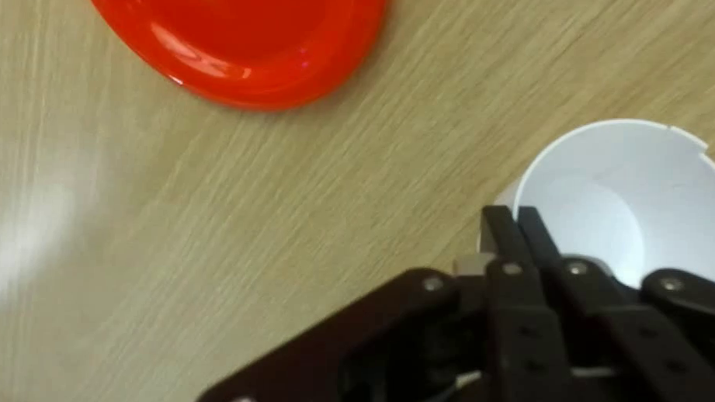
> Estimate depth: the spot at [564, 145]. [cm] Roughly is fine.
Around 18 centimetres.
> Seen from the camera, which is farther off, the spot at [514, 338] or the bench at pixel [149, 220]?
The bench at pixel [149, 220].
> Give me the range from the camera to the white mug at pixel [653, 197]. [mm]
Around 191 millimetres.
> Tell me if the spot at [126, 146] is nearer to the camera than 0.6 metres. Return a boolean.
True
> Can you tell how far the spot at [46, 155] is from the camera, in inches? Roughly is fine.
Around 14 inches.
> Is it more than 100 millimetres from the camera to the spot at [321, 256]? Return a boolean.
True
